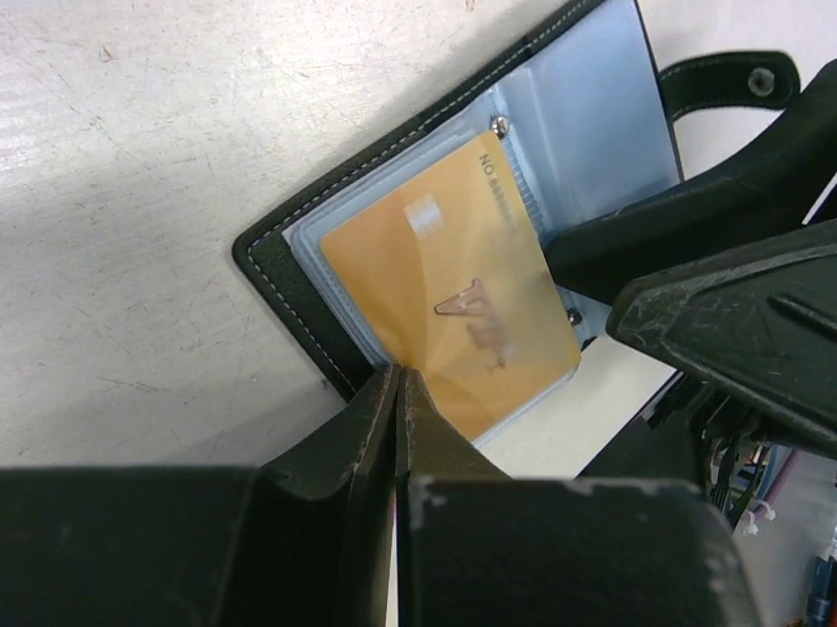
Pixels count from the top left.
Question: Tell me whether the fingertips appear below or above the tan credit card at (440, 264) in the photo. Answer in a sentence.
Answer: In the photo, the fingertips are below the tan credit card at (440, 264).

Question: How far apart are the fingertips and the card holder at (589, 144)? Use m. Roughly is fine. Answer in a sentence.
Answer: The Euclidean distance from the gripper fingertips to the card holder at (589, 144) is 0.10 metres.

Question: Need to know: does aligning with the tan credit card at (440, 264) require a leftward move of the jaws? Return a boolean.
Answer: False

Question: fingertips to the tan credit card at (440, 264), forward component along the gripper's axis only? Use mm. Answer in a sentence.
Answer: In the pointing direction, the distance still to close between the jaws and the tan credit card at (440, 264) is 25 millimetres.

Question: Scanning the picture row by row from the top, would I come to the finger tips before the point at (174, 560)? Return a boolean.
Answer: True.

